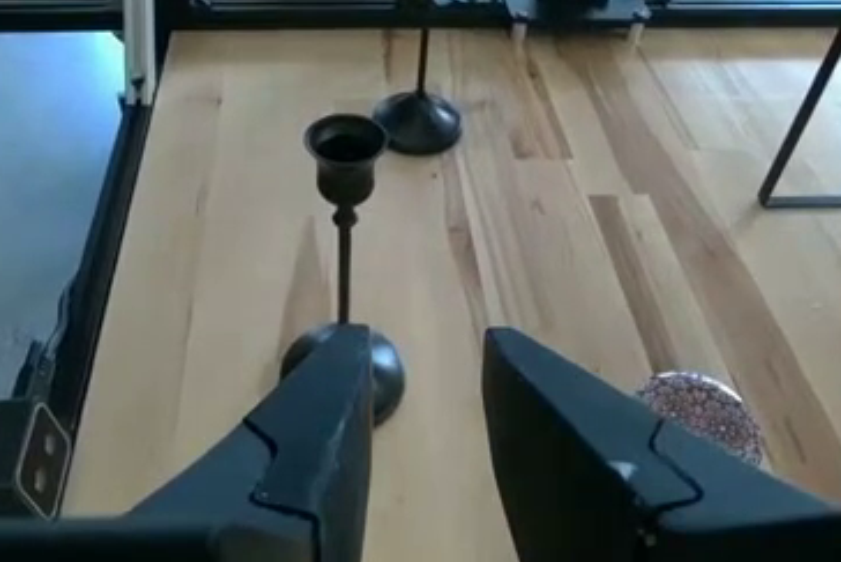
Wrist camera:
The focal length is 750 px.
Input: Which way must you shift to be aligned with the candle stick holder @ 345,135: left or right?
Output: left
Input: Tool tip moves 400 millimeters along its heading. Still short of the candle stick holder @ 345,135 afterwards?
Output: no
